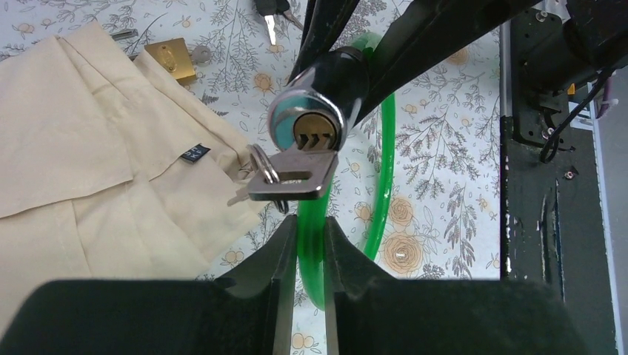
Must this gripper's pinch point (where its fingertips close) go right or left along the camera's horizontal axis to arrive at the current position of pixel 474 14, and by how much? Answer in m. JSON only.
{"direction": "right", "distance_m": 0.049}

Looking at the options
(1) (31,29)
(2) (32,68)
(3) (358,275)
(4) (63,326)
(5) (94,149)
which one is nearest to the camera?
(4) (63,326)

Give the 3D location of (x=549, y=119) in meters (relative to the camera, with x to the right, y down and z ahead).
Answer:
(0.274, -0.072, 0.368)

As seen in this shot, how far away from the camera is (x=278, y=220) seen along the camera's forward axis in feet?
0.995

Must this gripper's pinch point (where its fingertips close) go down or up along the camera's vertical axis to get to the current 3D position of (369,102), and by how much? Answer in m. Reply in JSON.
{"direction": "up", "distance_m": 0.049}

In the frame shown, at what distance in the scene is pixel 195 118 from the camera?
293mm

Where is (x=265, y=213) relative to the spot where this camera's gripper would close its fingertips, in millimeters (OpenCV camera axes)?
(-45, 12, 153)

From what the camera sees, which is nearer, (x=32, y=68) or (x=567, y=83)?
(x=32, y=68)

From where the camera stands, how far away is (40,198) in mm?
212

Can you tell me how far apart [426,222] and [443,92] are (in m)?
0.159

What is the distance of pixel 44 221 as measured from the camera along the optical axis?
21.0 cm

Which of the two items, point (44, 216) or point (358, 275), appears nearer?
point (358, 275)

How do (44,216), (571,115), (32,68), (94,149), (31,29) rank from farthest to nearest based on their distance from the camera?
1. (571,115)
2. (31,29)
3. (32,68)
4. (94,149)
5. (44,216)

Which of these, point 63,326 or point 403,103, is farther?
point 403,103

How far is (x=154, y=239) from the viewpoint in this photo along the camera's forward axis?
227 mm

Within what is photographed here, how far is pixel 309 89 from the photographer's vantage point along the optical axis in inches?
3.25

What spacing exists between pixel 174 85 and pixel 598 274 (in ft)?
1.566

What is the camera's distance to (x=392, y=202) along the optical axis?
327 mm

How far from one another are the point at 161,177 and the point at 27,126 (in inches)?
4.12

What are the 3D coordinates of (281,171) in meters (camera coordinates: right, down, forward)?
(-0.007, -0.002, 0.066)

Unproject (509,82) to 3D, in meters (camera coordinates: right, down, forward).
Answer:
(0.241, -0.123, 0.393)

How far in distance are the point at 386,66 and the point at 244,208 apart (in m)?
0.187

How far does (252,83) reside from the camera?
1.105ft

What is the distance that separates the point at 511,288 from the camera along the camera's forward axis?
0.111ft

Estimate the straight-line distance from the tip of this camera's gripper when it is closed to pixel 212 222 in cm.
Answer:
13.2

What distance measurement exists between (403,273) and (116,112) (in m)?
0.296

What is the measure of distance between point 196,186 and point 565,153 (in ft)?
1.350
